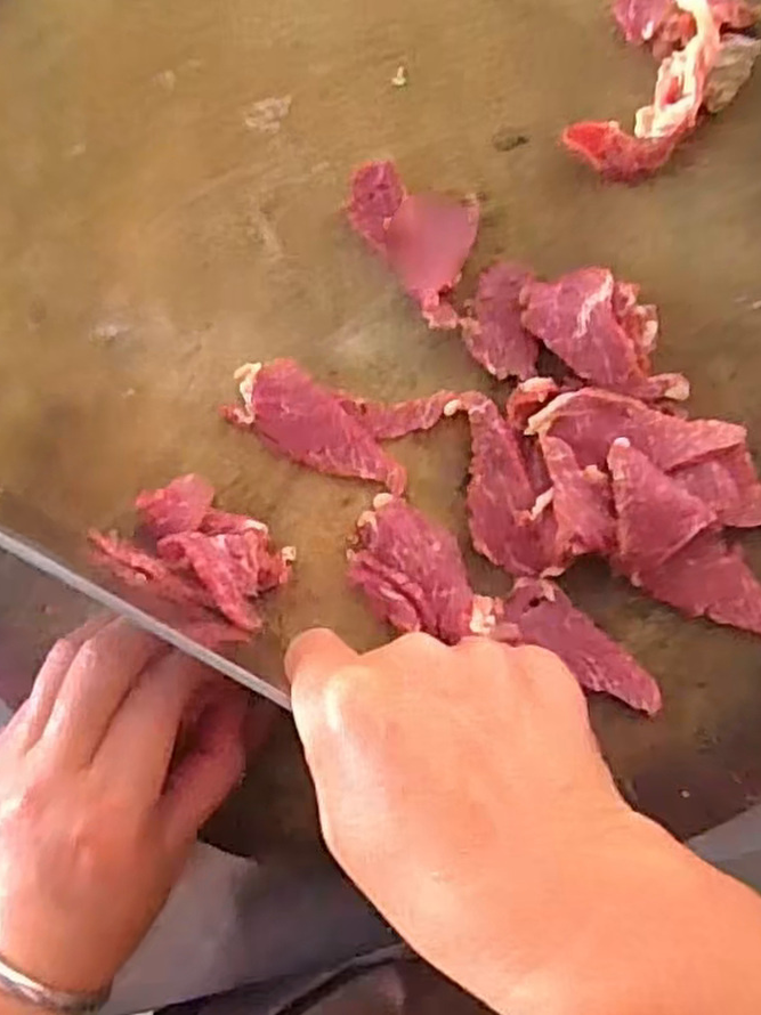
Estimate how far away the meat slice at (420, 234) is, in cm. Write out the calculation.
Endpoints: (363, 164), (458, 327)
Real size ≈ 6.9 cm
Apparent size = sqrt((458 - 363)^2 + (327 - 164)^2) = 189 px
Focal length ≈ 850 px
Depth = focal length * real size / apparent size = 850 * 6.9 / 189 = 31.0 cm
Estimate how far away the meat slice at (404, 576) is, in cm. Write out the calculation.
Endpoints: (402, 498), (402, 632)
Real size ≈ 5.0 cm
Apparent size = 632 - 498 = 134 px
Depth = focal length * real size / apparent size = 850 * 5.0 / 134 = 31.7 cm
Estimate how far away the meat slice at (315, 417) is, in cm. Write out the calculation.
Endpoints: (235, 372), (405, 490)
Real size ≈ 7.8 cm
Apparent size = sqrt((405 - 235)^2 + (490 - 372)^2) = 207 px
Depth = focal length * real size / apparent size = 850 * 7.8 / 207 = 32.0 cm
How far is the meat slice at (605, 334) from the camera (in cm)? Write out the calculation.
Endpoints: (550, 281), (681, 400)
Real size ≈ 6.4 cm
Apparent size = sqrt((681 - 550)^2 + (400 - 281)^2) = 177 px
Depth = focal length * real size / apparent size = 850 * 6.4 / 177 = 30.7 cm
